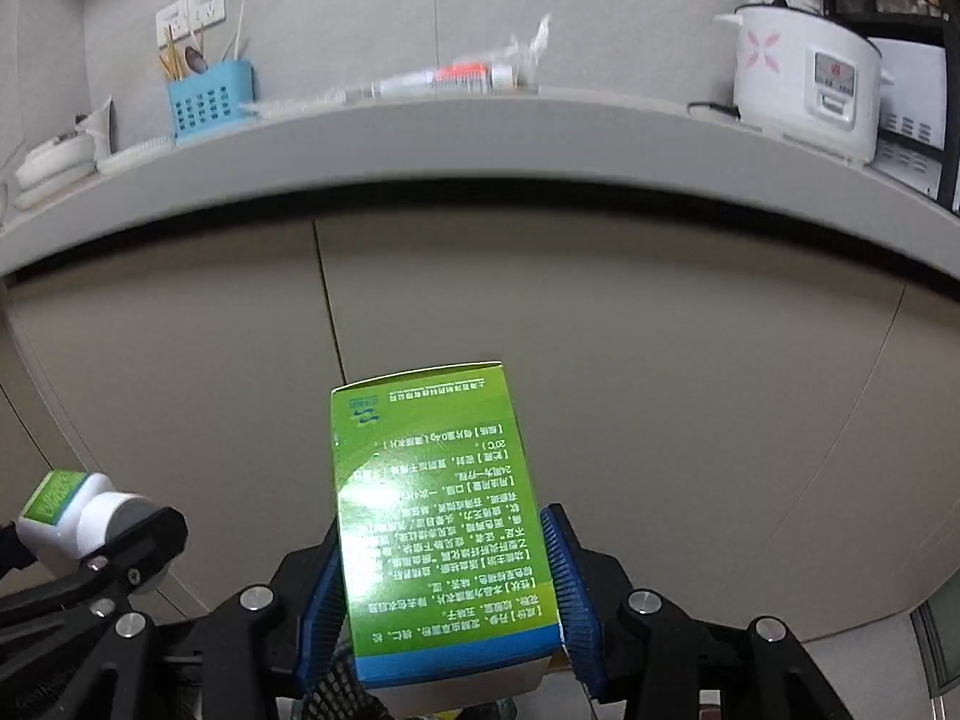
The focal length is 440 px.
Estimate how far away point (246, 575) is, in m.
0.530
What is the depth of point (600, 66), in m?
0.508
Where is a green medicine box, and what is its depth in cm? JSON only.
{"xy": [450, 598], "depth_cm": 8.6}
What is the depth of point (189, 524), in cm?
46.5
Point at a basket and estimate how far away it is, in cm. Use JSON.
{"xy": [202, 101], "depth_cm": 52.0}
